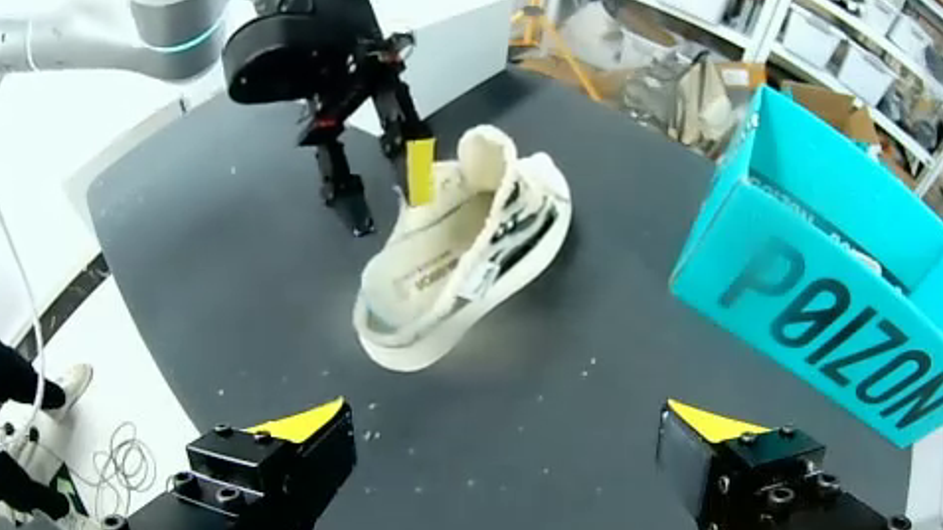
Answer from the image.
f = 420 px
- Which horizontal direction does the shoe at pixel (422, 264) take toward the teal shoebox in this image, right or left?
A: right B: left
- A
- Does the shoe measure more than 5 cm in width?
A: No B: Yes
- B
